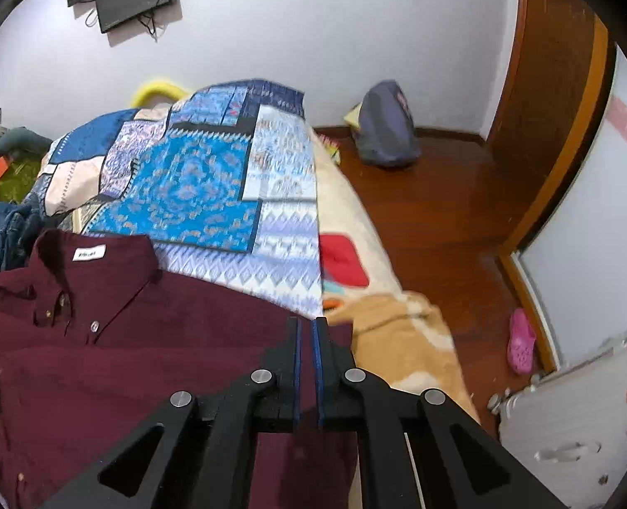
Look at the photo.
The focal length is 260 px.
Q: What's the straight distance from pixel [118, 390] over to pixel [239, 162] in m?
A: 0.373
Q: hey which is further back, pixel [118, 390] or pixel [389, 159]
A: pixel [389, 159]
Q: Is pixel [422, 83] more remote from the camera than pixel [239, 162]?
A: yes
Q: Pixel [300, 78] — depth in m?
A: 1.096
